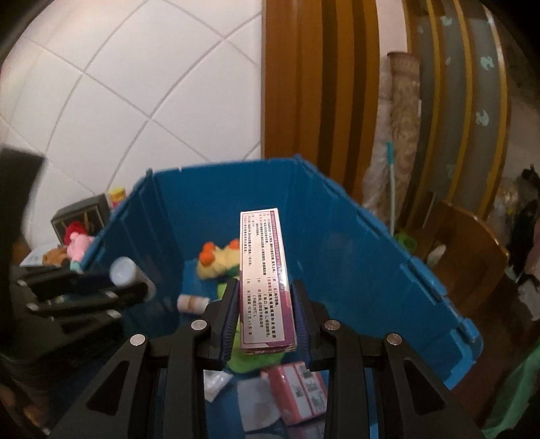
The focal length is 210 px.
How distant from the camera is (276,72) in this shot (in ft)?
1.876

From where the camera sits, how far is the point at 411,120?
72.5 cm

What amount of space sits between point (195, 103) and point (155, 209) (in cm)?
47.4

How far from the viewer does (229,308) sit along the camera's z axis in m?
0.093

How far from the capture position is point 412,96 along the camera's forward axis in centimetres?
65.1

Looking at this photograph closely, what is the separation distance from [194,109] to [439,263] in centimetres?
118.8

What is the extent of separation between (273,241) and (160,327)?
34.6 centimetres

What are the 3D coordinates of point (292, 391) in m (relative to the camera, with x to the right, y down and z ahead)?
(0.044, 0.266, 0.267)

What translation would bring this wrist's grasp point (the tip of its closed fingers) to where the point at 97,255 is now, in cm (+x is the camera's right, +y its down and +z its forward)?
(-22.5, -0.3, 7.8)

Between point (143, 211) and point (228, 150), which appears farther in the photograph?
point (228, 150)

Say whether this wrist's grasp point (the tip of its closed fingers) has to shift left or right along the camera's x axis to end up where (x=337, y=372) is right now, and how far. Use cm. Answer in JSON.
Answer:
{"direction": "right", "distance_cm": 2.2}

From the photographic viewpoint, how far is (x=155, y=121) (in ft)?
2.107

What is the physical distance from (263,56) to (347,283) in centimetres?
77.5

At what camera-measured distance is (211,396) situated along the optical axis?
0.286 metres

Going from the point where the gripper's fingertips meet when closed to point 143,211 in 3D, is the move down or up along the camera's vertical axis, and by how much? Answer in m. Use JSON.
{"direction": "up", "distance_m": 0.076}

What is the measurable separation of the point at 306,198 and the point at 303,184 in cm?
3.9

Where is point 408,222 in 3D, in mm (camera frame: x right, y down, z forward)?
(905, -53, 1104)

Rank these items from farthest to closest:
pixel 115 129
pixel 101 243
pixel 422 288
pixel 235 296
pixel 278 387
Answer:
pixel 115 129
pixel 278 387
pixel 101 243
pixel 422 288
pixel 235 296

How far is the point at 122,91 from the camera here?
1.707 feet

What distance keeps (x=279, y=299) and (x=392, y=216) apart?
42.44 inches

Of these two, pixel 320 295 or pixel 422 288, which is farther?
pixel 320 295

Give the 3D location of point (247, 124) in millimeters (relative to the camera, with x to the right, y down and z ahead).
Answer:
(-74, -426, 758)

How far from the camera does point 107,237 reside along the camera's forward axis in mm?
238

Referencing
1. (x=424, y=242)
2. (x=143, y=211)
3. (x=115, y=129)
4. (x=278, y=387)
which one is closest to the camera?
(x=278, y=387)

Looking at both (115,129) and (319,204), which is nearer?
(319,204)

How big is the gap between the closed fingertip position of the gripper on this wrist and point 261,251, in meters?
0.024

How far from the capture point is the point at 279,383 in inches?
11.42
